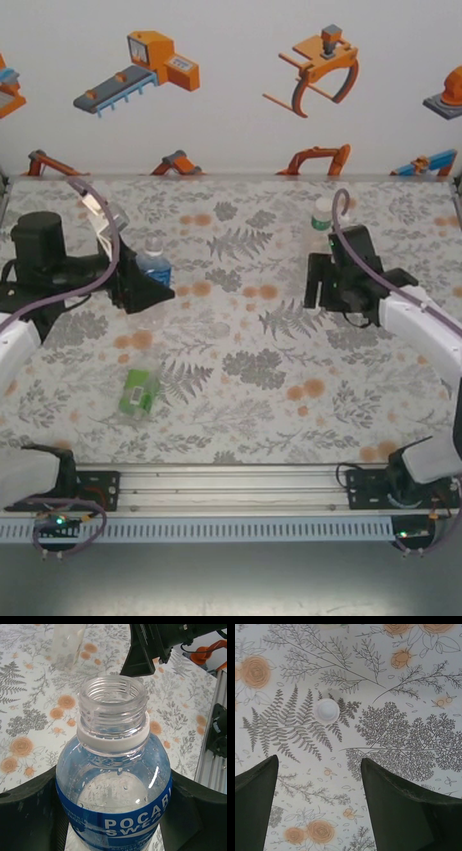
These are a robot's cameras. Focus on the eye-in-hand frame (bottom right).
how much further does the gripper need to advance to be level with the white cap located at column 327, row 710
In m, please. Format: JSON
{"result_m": 0.086}
